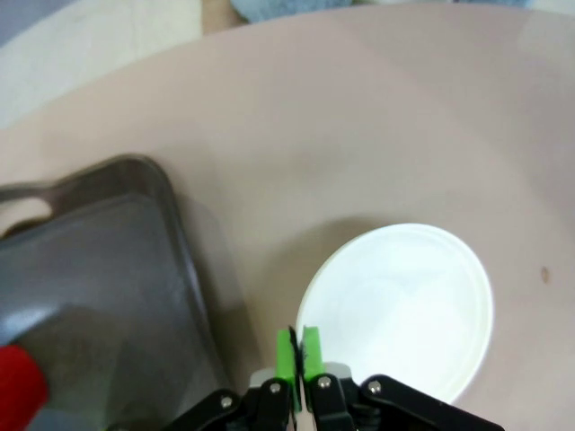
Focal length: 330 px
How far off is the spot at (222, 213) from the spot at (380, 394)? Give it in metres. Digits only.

0.148

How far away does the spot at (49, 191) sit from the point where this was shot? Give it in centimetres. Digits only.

18.2

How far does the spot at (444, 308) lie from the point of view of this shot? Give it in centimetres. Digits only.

18.1

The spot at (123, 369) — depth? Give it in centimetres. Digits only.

19.4

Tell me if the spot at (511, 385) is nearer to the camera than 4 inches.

No

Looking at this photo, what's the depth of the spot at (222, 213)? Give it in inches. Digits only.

8.0

